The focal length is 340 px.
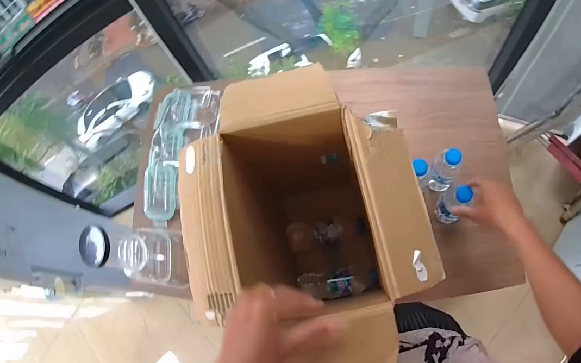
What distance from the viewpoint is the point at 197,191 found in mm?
422

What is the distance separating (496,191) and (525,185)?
45.41 inches

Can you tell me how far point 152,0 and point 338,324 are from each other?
0.831 m

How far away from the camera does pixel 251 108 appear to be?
427mm

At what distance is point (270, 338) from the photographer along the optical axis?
0.296 m

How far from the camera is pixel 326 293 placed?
64.1 centimetres

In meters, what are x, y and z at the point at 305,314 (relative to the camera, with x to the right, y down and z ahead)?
(0.009, 0.138, 0.328)

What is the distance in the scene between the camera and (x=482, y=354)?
0.416m

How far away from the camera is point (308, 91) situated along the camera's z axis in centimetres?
41.9

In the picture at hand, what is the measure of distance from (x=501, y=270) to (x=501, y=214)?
1.104 ft

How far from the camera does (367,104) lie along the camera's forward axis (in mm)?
792

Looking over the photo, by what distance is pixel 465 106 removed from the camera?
2.351 ft

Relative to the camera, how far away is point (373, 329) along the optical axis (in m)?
0.308

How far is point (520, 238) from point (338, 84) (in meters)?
0.620

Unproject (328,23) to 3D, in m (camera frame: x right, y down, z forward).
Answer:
(0.629, -3.009, 5.901)

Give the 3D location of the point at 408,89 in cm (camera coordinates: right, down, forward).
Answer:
(29.0, -22.8, 77.3)
